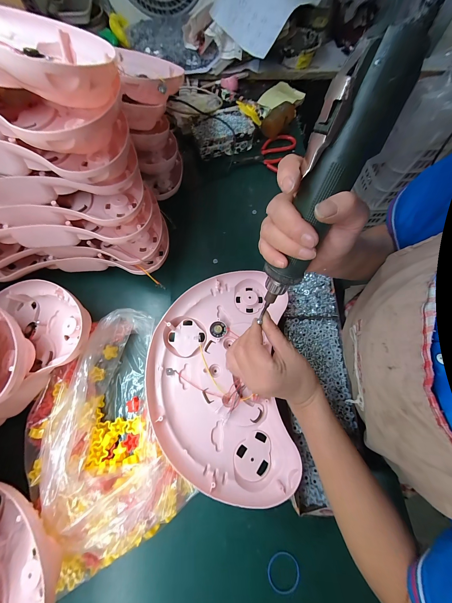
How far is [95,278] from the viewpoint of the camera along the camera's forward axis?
47.3 cm

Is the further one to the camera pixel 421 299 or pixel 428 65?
pixel 428 65

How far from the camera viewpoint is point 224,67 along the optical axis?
0.635 metres

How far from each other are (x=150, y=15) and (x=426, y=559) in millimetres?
1265

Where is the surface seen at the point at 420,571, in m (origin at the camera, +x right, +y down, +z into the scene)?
(0.176, 0.243, 0.205)

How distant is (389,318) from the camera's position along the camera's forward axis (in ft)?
0.790

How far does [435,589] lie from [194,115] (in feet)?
2.709

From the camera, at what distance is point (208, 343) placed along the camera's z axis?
39.6cm

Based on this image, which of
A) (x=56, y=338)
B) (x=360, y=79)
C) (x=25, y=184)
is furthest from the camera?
(x=56, y=338)

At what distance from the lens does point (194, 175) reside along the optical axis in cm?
59.7

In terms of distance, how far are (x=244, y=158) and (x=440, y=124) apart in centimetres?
57.1

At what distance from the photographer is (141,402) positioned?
1.288ft

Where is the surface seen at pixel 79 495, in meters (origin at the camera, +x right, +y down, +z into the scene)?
(-0.200, 0.265, 0.312)

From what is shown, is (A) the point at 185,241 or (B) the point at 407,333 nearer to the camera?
(B) the point at 407,333

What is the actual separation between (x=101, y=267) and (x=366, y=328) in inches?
18.11

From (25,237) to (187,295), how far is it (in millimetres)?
263

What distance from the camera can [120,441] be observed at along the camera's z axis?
379mm

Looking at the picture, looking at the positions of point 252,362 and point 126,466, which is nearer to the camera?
point 252,362

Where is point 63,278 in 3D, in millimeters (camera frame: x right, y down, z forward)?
(-325, -46, 456)

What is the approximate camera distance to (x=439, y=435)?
0.185 metres

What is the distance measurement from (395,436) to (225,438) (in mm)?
224

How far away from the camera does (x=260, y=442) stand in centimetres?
34.8

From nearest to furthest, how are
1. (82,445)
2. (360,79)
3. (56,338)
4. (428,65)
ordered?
(360,79), (82,445), (56,338), (428,65)
